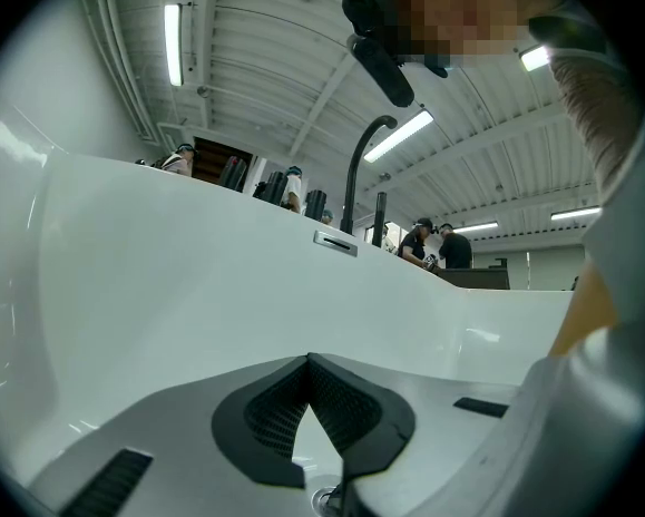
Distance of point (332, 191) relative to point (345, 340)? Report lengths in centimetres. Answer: 379 cm
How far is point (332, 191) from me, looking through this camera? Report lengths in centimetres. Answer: 371 cm
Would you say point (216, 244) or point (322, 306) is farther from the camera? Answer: point (322, 306)
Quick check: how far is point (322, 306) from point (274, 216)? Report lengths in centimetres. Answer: 19 cm
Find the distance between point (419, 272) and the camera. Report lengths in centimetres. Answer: 49 cm
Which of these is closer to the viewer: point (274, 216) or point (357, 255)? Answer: point (274, 216)
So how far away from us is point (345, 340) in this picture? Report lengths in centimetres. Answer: 33 cm
